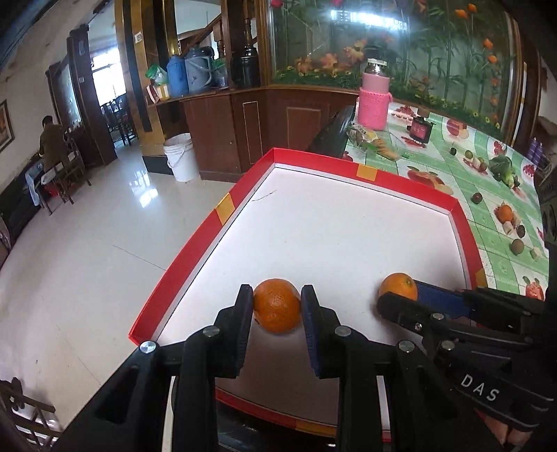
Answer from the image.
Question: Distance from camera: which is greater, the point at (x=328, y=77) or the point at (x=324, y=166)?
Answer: point at (x=328, y=77)

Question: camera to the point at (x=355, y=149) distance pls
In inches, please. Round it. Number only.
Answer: 14

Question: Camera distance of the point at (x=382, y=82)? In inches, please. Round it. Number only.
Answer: 14

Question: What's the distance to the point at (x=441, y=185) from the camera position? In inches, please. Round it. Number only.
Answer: 11

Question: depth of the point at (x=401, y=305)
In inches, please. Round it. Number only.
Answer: 4

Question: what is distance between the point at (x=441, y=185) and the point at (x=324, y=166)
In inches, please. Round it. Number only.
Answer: 9

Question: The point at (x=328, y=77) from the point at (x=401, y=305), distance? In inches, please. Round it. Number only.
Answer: 55

